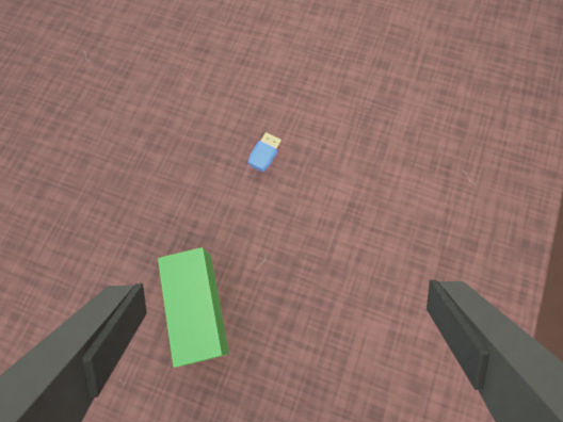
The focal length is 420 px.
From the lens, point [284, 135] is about 342 millimeters away.
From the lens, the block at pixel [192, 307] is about 278 millimeters away.
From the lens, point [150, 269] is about 315 millimeters away.
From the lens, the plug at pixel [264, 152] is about 328 millimeters away.
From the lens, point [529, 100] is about 338 millimeters away.
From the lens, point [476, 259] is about 302 millimeters away.
